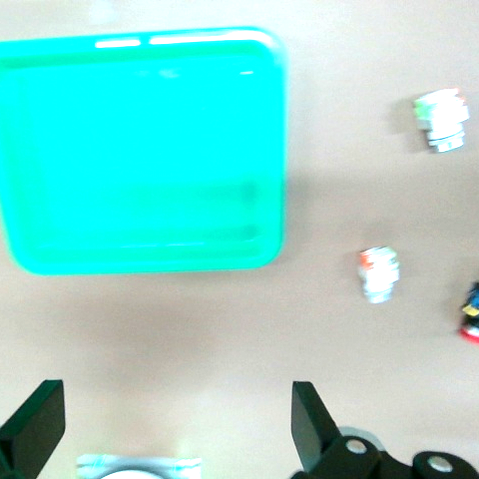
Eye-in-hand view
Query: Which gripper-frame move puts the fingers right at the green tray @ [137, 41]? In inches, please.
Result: left: 2.3 inches, up: 9.9 inches, forward: 10.2 inches
